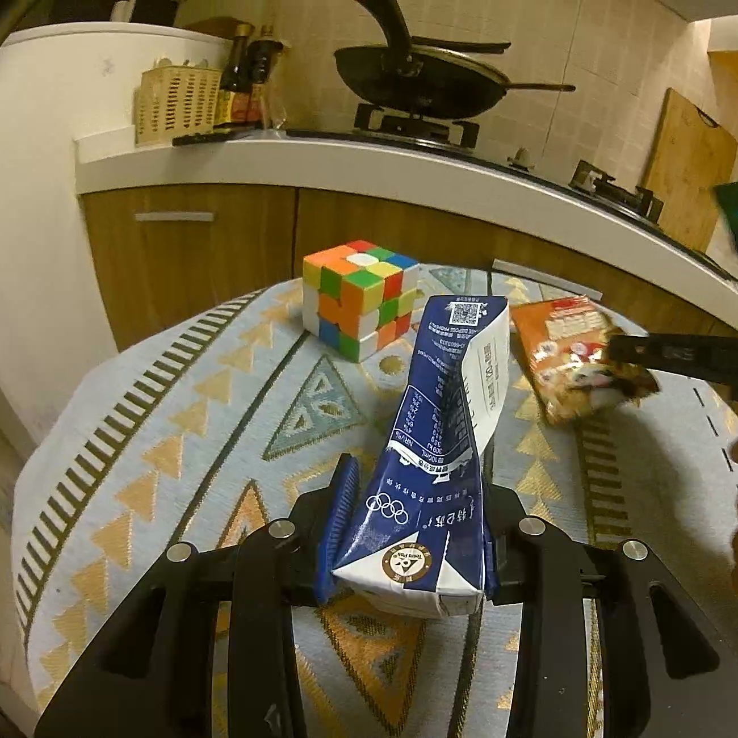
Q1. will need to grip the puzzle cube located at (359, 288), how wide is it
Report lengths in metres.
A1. ~0.075m

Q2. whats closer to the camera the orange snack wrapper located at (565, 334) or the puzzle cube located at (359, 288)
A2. the puzzle cube

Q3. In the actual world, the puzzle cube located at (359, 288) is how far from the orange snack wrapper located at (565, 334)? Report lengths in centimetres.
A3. ~15.4cm

